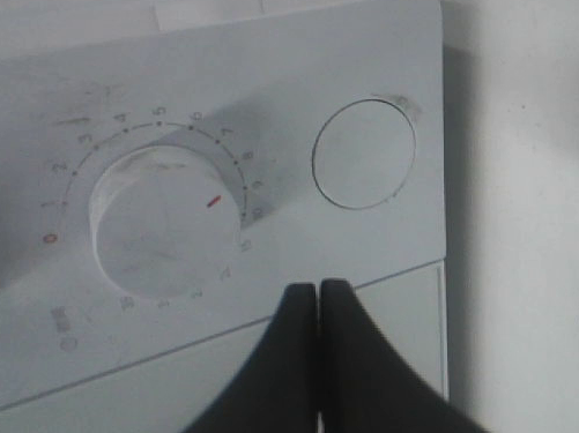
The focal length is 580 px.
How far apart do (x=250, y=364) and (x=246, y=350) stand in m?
0.110

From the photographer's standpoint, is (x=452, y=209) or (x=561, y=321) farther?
(x=452, y=209)

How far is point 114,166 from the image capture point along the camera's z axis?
148 millimetres

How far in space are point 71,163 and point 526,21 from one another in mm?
130

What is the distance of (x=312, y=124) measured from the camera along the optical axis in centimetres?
16.6

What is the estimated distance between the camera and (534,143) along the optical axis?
0.551 ft

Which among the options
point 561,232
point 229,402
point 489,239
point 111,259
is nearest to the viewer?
point 229,402

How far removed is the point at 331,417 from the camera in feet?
0.299

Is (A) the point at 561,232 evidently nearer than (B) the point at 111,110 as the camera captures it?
No

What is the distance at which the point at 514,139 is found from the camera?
17.5cm

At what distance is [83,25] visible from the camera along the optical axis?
0.161 m

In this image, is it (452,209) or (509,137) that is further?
(452,209)

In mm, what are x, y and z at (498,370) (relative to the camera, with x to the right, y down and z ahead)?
(76, 56, 214)

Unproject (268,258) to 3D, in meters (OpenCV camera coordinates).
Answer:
(-0.006, 0.013, 0.179)

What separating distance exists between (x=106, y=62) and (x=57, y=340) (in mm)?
78

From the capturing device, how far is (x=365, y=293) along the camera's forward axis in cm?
19.8

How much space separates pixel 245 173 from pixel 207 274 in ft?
0.100

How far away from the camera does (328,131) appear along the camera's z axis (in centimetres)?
16.8

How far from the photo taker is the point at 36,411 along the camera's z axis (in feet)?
0.570

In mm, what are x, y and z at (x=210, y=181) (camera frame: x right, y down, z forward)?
(-20, -9, 145)

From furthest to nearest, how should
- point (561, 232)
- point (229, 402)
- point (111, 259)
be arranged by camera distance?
point (561, 232)
point (111, 259)
point (229, 402)

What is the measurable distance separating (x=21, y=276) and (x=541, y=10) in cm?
15.6

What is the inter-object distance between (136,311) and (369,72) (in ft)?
0.317
